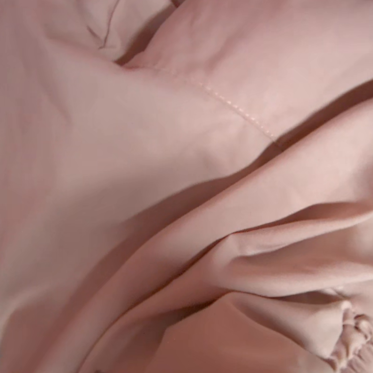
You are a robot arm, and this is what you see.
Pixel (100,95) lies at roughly 5.9 inches from the camera.
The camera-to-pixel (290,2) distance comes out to 5.9 inches.
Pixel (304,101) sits 5.8 inches from the camera.
